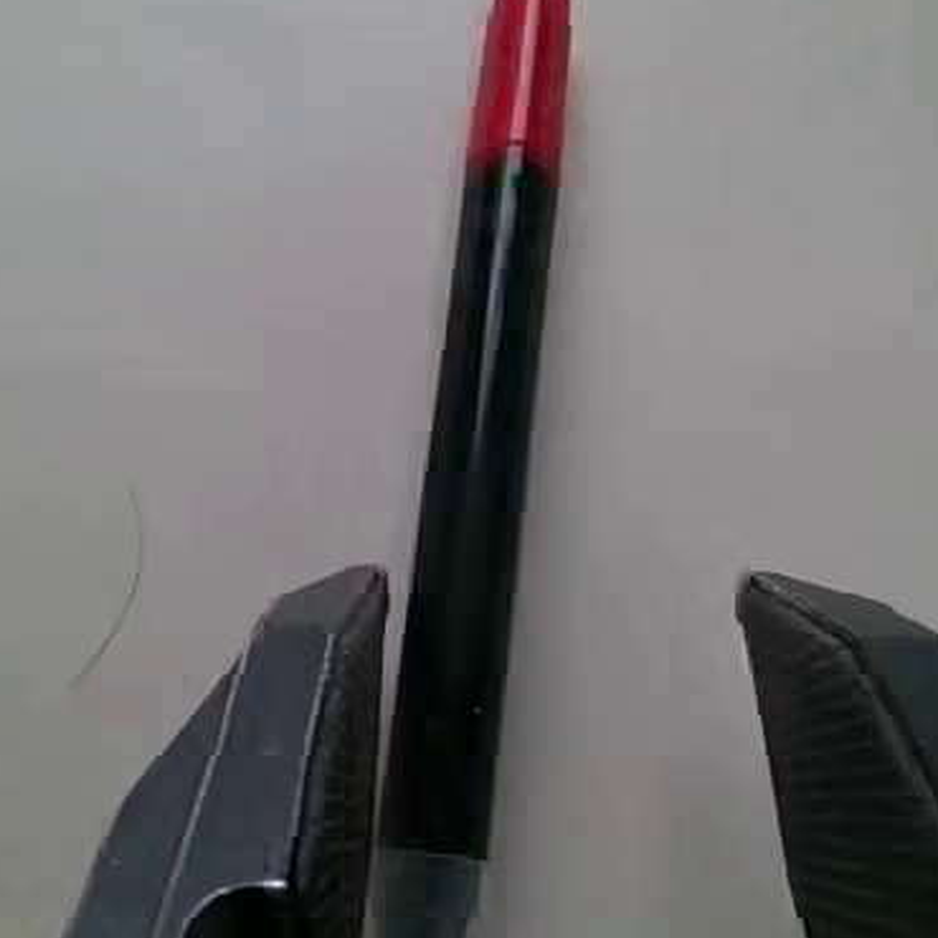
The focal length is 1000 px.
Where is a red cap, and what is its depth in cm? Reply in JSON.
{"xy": [520, 67], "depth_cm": 12.4}
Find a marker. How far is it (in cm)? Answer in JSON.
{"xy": [465, 528], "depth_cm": 10.9}
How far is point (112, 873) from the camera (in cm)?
6.2
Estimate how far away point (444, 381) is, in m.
0.12
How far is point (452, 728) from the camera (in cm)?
10.3
